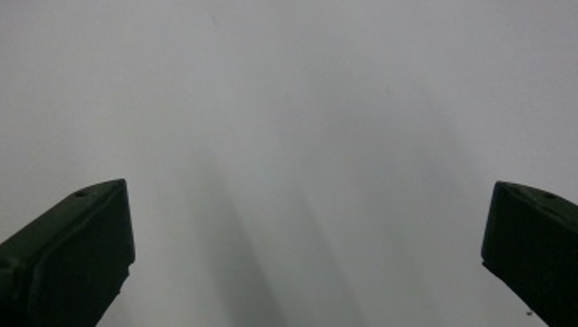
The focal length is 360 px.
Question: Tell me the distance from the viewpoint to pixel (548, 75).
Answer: 18.9 cm

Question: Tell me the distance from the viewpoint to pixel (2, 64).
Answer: 16.0 cm

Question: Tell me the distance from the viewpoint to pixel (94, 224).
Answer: 7.0 cm

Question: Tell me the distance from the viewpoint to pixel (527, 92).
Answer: 18.4 cm

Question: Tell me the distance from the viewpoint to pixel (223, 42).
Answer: 17.4 cm

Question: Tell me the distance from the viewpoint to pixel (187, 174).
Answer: 15.5 cm

